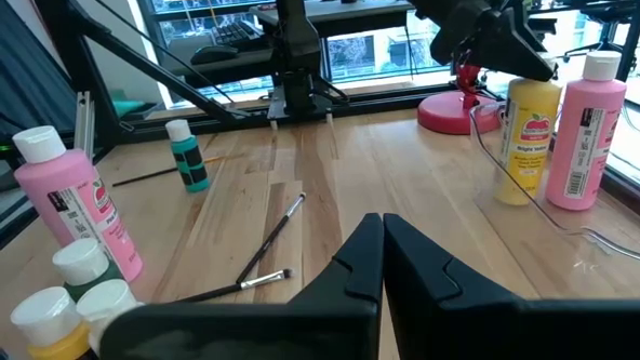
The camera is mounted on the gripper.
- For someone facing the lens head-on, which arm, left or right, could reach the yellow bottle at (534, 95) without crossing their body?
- left
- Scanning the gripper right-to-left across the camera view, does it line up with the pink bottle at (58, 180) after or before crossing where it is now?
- after
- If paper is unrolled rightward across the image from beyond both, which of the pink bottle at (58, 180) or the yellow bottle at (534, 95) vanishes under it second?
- the yellow bottle
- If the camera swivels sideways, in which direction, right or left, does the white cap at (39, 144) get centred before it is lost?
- left
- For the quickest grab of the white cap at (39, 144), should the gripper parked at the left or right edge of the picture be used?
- left
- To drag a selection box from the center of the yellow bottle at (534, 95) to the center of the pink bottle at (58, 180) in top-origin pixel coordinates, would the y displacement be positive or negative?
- positive
